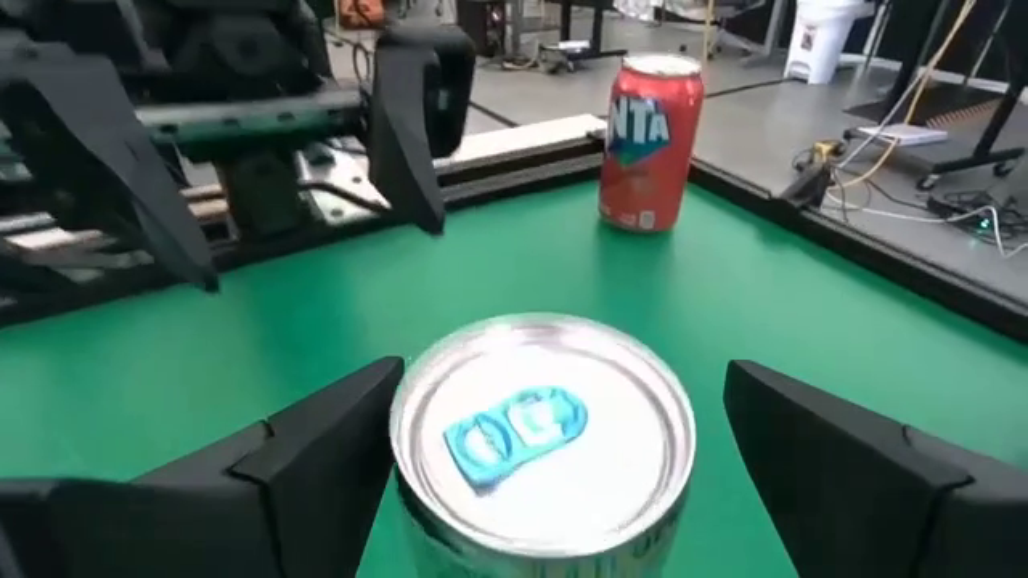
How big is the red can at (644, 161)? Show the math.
Physical size ~ 12.7 cm
Edges: (632, 228), (664, 54)
Apparent size = sqrt((664 - 632)**2 + (228 - 54)**2) = 177 px
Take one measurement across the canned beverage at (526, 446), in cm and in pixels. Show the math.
Physical size ~ 4.8 cm
Edges: (392, 446), (694, 446)
Apparent size = 694 - 392 = 302 px
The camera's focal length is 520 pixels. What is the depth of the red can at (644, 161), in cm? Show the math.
Depth = focal length * physical size / apparent size = 520 * 12.7 / 177 = 37.3 cm
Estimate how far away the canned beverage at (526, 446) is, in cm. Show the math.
Depth = focal length * physical size / apparent size = 520 * 4.8 / 302 = 8.3 cm
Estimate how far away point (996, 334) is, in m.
0.321
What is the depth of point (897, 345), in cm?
31.2
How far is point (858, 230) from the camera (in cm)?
39.2
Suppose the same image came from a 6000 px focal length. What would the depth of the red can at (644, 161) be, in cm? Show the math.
Depth = focal length * physical size / apparent size = 6000 * 12.7 / 177 = 430.5 cm
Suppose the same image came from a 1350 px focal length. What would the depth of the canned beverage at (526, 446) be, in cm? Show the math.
Depth = focal length * physical size / apparent size = 1350 * 4.8 / 302 = 21.5 cm
